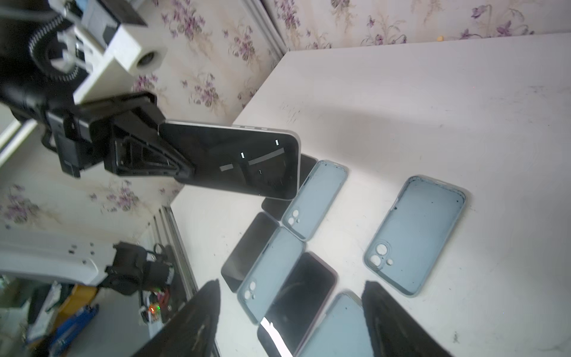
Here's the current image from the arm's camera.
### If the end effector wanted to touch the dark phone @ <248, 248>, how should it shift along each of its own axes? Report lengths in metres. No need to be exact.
The TCP reaches the dark phone @ <248, 248> after a tool-frame translation of 0.08 metres to the left, 0.23 metres down and 0.25 metres forward.

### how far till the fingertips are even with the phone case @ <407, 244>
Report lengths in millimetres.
Approx. 144 millimetres.

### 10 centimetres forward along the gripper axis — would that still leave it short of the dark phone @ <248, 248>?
Yes

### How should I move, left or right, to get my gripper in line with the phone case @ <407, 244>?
My answer: right.

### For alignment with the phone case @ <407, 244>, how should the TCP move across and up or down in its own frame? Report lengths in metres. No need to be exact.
To center the phone case @ <407, 244> on the tool axis, the gripper moves 0.16 metres to the right and 0.12 metres down.

